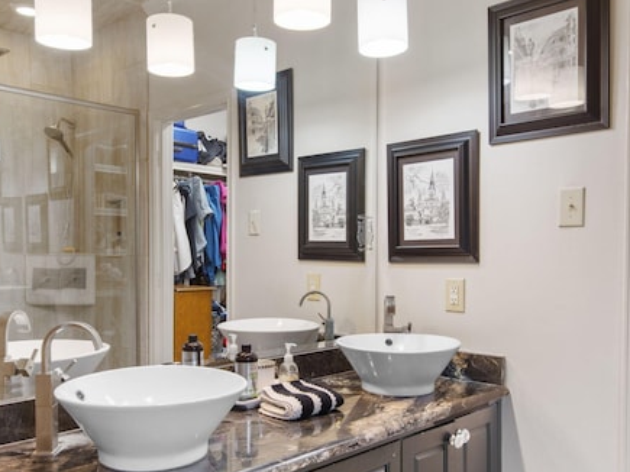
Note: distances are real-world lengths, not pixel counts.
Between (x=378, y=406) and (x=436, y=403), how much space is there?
0.58 ft

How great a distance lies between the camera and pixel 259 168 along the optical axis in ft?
6.62

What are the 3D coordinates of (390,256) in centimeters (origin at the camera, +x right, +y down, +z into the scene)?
(29, 8, 223)

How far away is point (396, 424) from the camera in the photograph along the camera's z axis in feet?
4.86

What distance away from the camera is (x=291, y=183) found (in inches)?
83.7

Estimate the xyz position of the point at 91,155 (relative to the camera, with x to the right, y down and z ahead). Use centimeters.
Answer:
(-59, -21, 153)

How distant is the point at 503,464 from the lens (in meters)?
1.90

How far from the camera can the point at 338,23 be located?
2247mm

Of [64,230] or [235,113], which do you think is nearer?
[64,230]

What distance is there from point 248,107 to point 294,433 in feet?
3.62

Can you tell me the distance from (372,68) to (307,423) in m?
1.41

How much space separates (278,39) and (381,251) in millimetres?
872

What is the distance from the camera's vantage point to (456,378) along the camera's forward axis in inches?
79.0

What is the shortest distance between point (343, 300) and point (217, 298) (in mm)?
576

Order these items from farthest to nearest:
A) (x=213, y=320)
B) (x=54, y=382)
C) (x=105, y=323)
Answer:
(x=213, y=320)
(x=105, y=323)
(x=54, y=382)

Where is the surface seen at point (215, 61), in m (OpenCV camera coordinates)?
(-0.32, -0.56, 1.85)

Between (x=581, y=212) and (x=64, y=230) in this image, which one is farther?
(x=581, y=212)

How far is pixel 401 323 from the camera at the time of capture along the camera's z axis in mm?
2196

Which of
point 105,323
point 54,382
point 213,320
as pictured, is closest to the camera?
point 54,382

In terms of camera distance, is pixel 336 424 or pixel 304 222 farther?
pixel 304 222

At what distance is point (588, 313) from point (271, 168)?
1.14 meters

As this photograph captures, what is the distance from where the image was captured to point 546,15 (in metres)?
1.83

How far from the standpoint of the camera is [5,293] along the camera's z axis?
1.38 m
